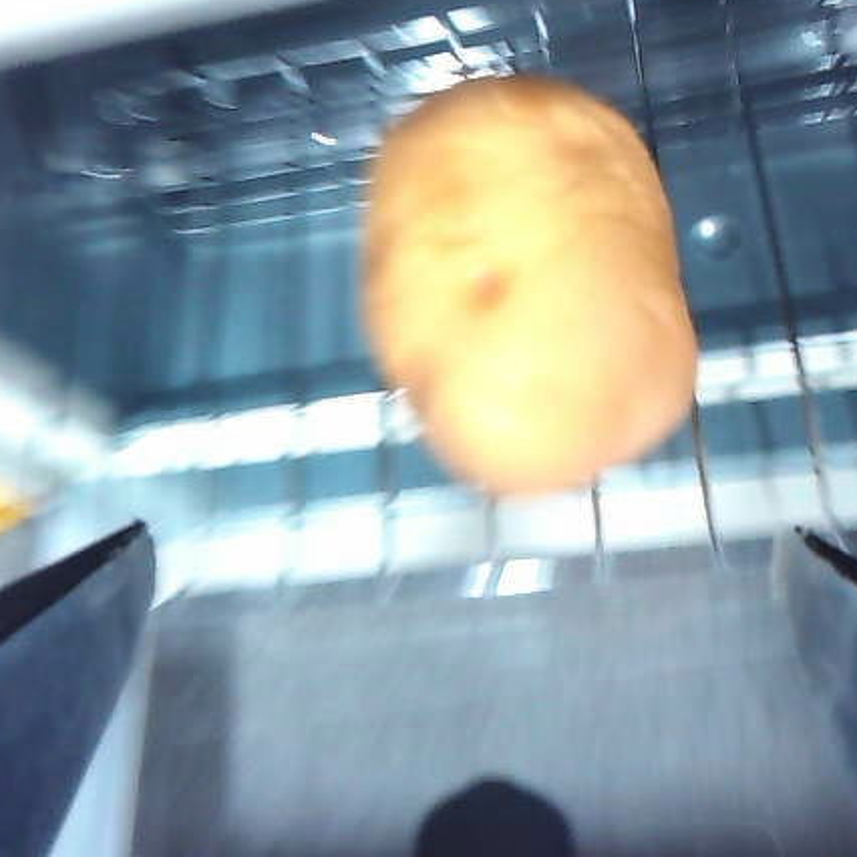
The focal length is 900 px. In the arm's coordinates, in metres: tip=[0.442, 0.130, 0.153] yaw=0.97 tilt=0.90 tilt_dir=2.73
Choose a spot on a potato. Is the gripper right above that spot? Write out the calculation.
Potato: at (528, 284)
Where the gripper would land: (586, 701)
Offset right in the image ≈ 0.007 m (as if seen from straight overhead; perspective puts the point's pixel left of the landing spot)
Offset up in the image ≈ 0.050 m
Image right, in the arm's axes = (cos(yaw), sin(yaw)) = (cos(0.97), sin(0.97)) = (0.565, 0.825)
Image up, in the arm's axes = (-sin(yaw), cos(yaw)) = (-0.825, 0.565)
Move = offset right · image right + offset up · image up = 0.007 · (0.565, 0.825) + 0.050 · (-0.825, 0.565) = (-0.037, 0.034) m
New position = tip + move = (0.442, 0.130) + (-0.037, 0.034) = (0.405, 0.164) m
Distance to move = √((-0.037)² + 0.034²) = 0.050 m
Lined up (within 0.02 m)? 0.050 ≥ 0.02, so no
